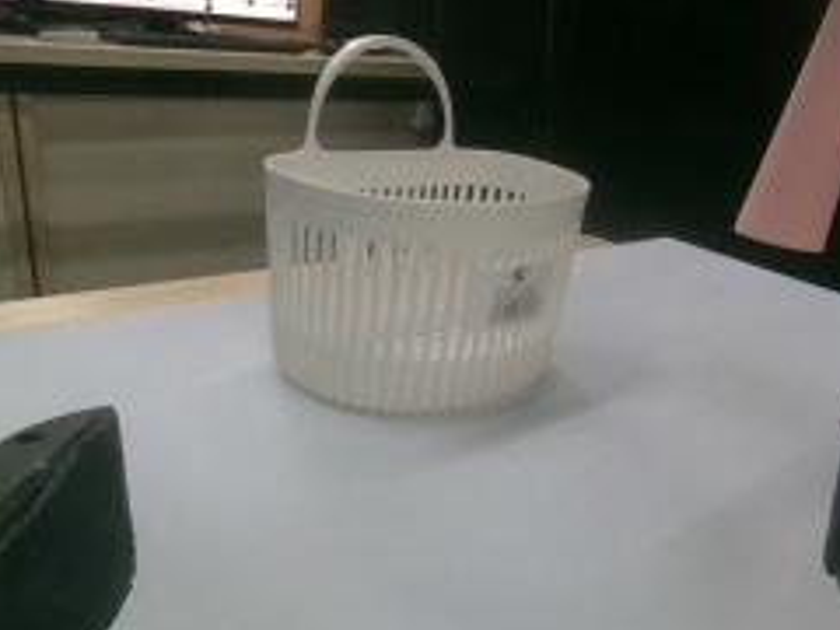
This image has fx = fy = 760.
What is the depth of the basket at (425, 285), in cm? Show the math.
Real size ≈ 14.1 cm
Edge pixels: (266, 199), (570, 265)
Size in the image = sqrt((570 - 266)^2 + (265 - 199)^2) = 311 px
Depth = focal length * real size / size in the image = 760 * 14.1 / 311 = 34.5 cm
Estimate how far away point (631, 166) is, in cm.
130.2
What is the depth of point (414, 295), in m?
0.317
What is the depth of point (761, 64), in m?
1.024
